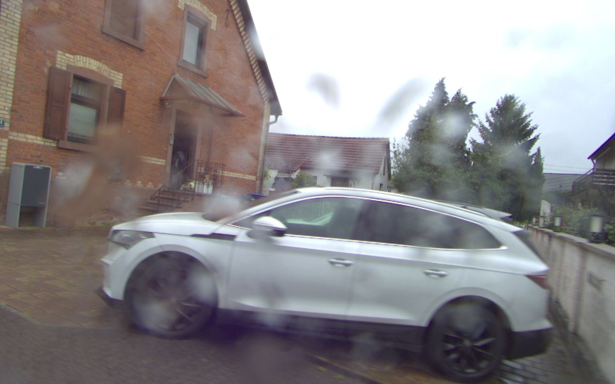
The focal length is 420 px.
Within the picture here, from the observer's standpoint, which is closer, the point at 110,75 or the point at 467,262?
the point at 467,262

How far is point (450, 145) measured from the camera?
2624cm

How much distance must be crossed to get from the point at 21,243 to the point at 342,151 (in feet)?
91.6

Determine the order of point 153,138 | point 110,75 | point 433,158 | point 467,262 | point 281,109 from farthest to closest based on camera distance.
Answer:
point 433,158 → point 281,109 → point 153,138 → point 110,75 → point 467,262

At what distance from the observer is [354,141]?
1344 inches

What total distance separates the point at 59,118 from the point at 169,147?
137 inches

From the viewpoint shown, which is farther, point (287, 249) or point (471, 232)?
point (471, 232)

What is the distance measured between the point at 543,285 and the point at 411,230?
4.48 ft

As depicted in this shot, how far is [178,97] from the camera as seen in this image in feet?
40.7

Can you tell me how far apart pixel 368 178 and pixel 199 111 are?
19.9 meters

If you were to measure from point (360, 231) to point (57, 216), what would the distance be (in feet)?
26.5

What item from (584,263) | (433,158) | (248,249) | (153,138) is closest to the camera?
(248,249)

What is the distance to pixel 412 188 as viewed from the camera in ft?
90.2

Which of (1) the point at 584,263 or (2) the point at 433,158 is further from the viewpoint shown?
(2) the point at 433,158

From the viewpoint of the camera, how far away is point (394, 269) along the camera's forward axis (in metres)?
3.86

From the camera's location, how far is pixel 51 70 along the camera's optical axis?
894 centimetres

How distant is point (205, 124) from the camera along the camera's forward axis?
13620 mm

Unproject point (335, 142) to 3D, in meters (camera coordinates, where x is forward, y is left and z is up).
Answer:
(34.62, -2.28, 3.96)

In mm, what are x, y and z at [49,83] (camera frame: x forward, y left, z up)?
(8943, 5722, 2314)

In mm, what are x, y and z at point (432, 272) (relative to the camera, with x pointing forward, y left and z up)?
(3908, -1147, -711)

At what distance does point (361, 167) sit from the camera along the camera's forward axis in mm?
31675

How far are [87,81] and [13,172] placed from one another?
2759 mm

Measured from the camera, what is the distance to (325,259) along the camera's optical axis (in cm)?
381
